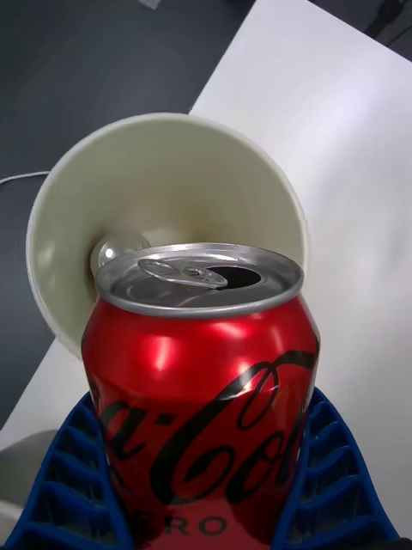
additional distance point (x=291, y=128) beyond point (x=190, y=198): 20.3 cm
distance from point (x=291, y=128) to point (x=190, y=198): 30.5 cm
more distant of point (x=328, y=180) / point (x=134, y=155): point (x=328, y=180)
point (x=130, y=61) depth value: 136.8 cm
point (x=134, y=155) ↔ point (x=61, y=316) distance: 14.5 cm
point (x=71, y=264) depth: 29.2 cm
lens-to-point (x=61, y=316) distance: 23.9 cm
point (x=71, y=264) → point (x=130, y=61) length: 139.7 cm
